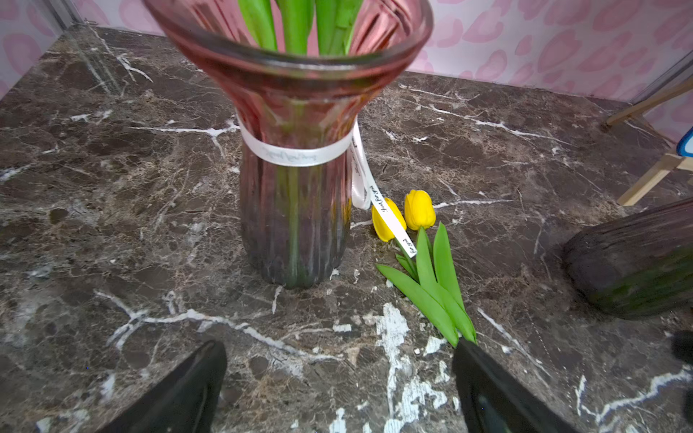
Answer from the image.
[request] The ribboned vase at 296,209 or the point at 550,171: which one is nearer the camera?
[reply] ribboned vase at 296,209
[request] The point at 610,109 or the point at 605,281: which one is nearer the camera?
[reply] point at 605,281
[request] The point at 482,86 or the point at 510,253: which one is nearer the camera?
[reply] point at 510,253
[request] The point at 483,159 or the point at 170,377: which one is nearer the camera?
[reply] point at 170,377
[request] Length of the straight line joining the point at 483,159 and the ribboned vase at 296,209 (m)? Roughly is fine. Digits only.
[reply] 0.36
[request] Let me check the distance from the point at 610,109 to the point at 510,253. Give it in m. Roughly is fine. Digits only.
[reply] 0.50
